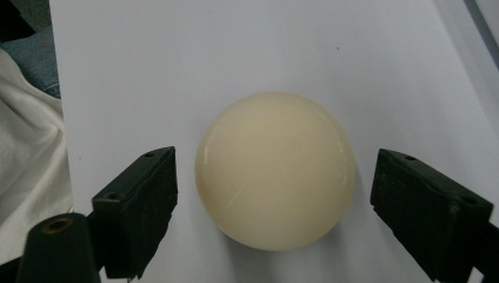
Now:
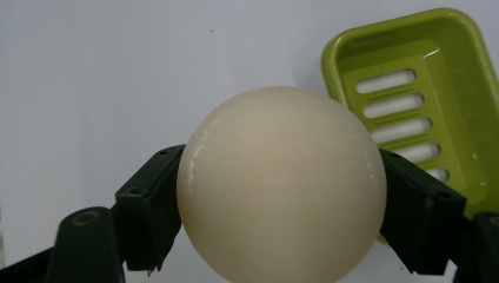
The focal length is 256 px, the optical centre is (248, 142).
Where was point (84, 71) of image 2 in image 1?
out of view
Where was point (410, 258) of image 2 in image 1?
on the gripper
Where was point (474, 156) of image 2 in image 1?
out of view
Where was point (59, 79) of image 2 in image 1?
out of view
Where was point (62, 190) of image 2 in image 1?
[138, 93]
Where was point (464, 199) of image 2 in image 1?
on the gripper
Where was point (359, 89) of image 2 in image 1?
out of view
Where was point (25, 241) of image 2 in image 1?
[93, 156]
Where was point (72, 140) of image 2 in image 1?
[148, 36]
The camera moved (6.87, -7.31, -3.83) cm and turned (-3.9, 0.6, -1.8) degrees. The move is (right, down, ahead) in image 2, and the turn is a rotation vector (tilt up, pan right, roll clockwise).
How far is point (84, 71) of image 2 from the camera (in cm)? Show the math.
Same point in image 1: out of view, so can't triangulate
Depth by eye ≈ 18.8 cm
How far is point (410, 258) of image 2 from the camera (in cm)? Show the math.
Same point in image 1: it moves with the camera, so can't triangulate
Depth by eye ≈ 6.9 cm
